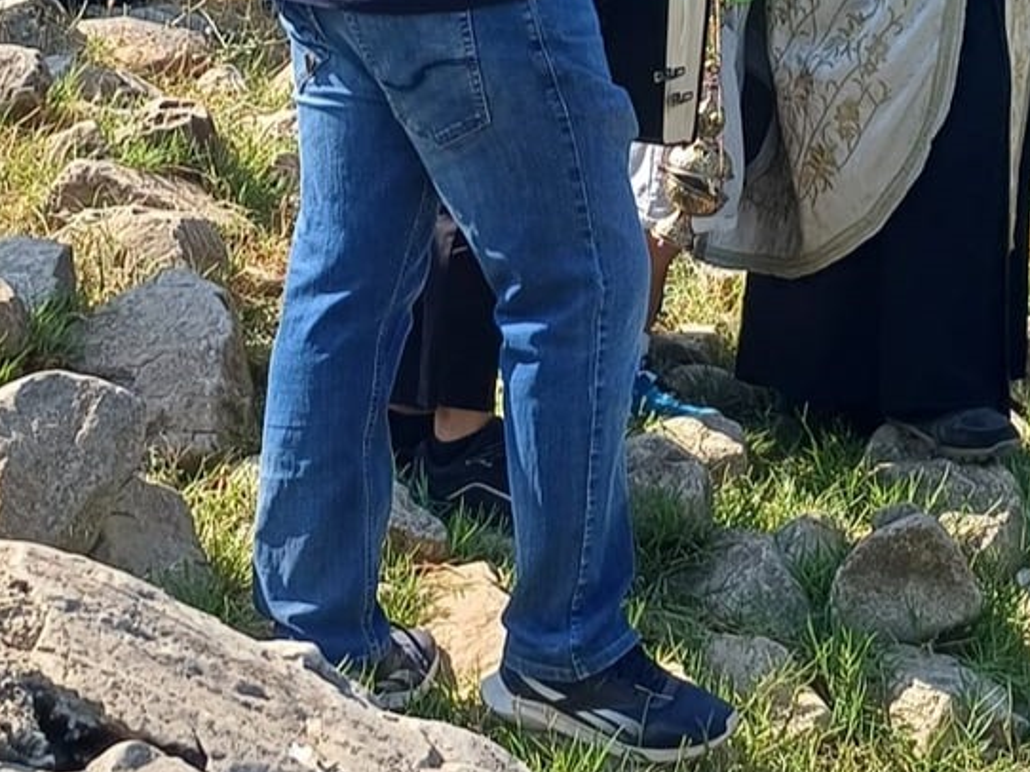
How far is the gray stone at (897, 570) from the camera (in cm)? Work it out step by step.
Endpoints: (828, 596), (984, 596)
True size ≈ 23.1 cm
Size in pixels = 984 − 828 = 156 px
Focal length ≈ 2480 px
Depth = focal length × true size ÷ size in pixels = 2480 × 23.1 ÷ 156 = 367.2 cm
